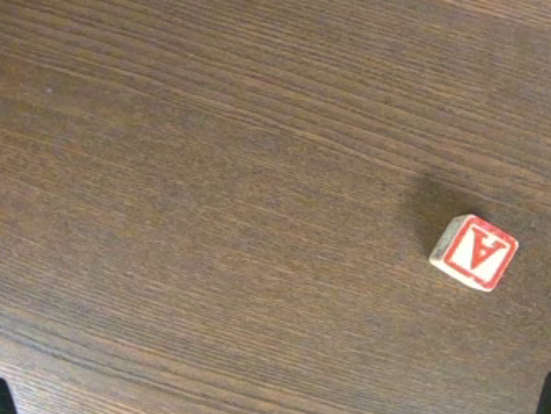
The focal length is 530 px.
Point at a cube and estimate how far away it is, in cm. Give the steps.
Pixel: (473, 251)
Endpoints: (444, 234), (505, 270)
Size in the image = √((505 − 444)² + (270 − 234)²) = 71 px
Actual size ≈ 3.5 cm
Depth = focal length × actual size ÷ size in the image = 530 × 3.5 ÷ 71 = 26.1 cm
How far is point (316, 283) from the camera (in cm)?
30.5
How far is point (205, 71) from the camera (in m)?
0.317
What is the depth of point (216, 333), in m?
0.306
